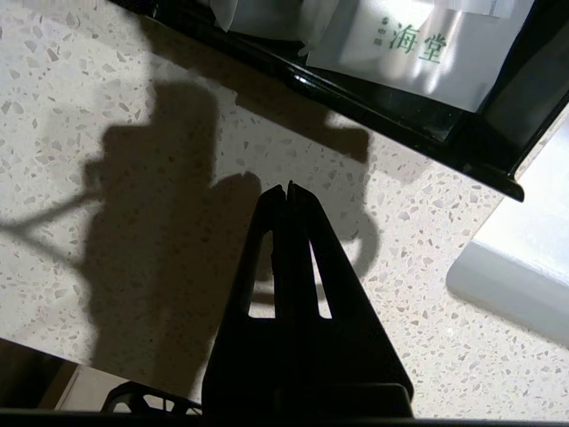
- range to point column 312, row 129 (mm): 170
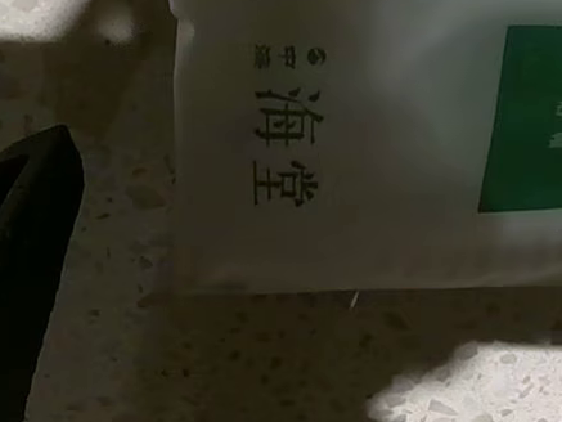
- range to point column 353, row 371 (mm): 155
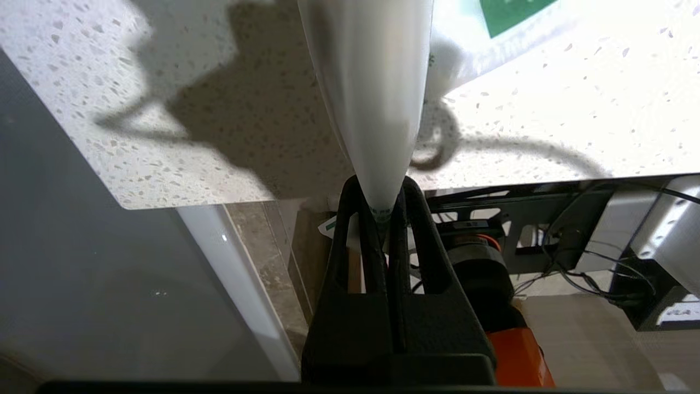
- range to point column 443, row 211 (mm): 416
